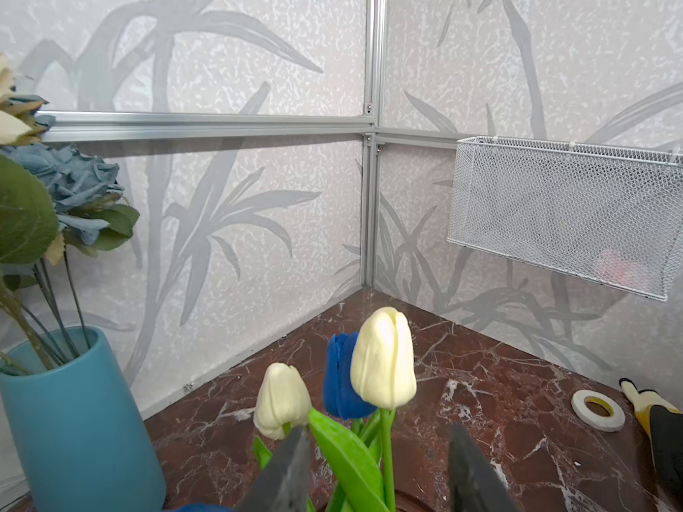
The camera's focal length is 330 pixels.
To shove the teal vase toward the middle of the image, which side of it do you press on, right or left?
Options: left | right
left

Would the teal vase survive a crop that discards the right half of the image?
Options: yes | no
yes

